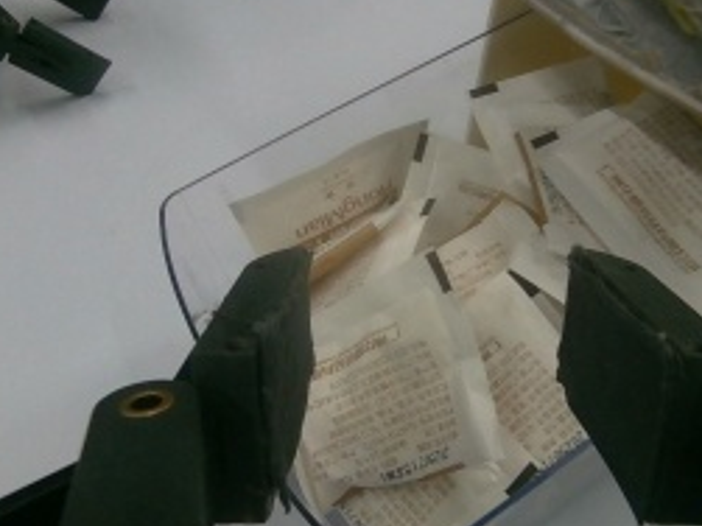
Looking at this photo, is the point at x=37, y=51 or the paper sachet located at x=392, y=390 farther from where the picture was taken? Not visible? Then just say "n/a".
point at x=37, y=51
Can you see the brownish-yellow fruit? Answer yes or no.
no
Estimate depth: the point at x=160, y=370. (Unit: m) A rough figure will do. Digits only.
0.21
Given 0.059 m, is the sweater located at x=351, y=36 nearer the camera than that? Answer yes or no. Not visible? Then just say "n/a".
n/a
